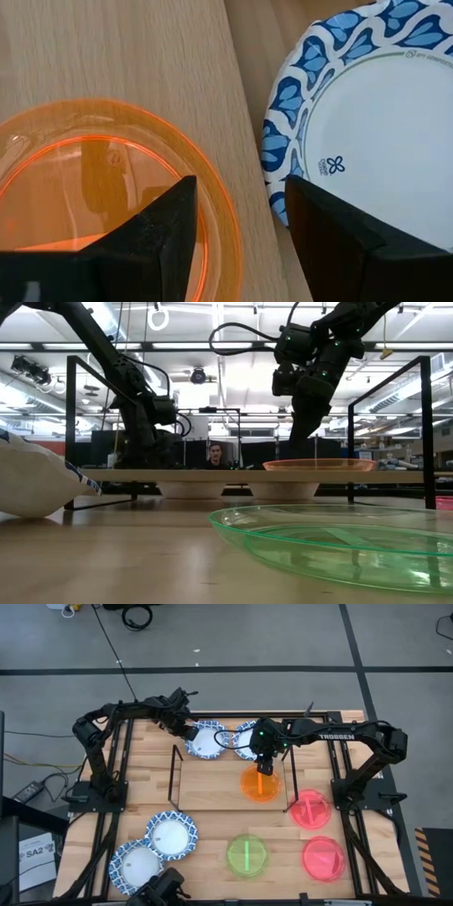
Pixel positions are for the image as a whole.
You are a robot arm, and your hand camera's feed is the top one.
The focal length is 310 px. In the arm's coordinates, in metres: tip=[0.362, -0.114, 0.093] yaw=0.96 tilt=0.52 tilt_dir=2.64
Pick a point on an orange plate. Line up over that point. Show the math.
Orange plate: pixel (57, 179)
Where the gripper would land: (242, 185)
Gap right in the picture ≈ -0.098 m
Gap up in the picture ≈ 0.004 m
Picture right, in the arm's axes = (cos(yaw), sin(yaw)) = (cos(0.96), sin(0.96)) = (0.574, 0.819)
Picture up, in the arm's axes = (-sin(yaw), cos(yaw)) = (-0.819, 0.574)
Move = gap right × picture right + gap up × picture up = -0.098 × (0.574, 0.819) + 0.004 × (-0.819, 0.574) = (-0.060, -0.078) m
Goal = tip + move = (0.362, -0.114) + (-0.060, -0.078) = (0.302, -0.192) m
Length of the move = √((-0.060)² + (-0.078)²) = 0.098 m
Lined up before the move (within 0.02 m)? 0.098 ≥ 0.02, so no
